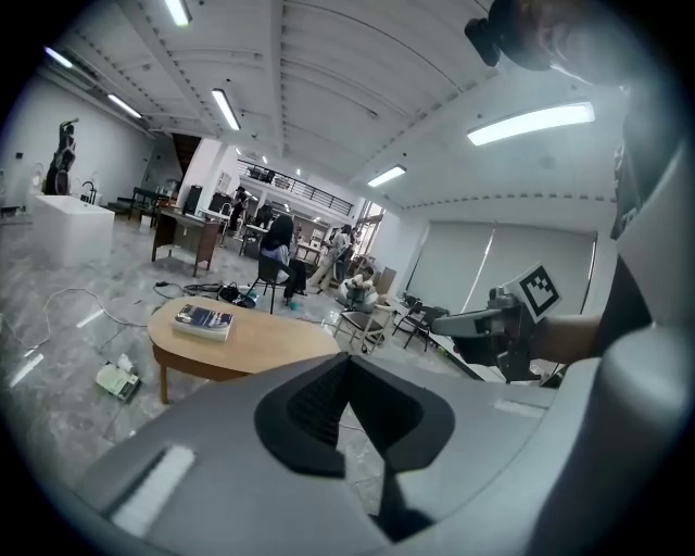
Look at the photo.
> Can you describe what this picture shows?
A fisheye view past a gripper's dark jaws shows a bright, high-ceilinged room with a marble-look floor, tables, chairs and several people in the background.
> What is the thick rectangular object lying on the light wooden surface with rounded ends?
A book
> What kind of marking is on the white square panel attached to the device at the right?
A black-and-white square code pattern
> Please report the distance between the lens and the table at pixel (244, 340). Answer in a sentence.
It's about 2.3 ft away.
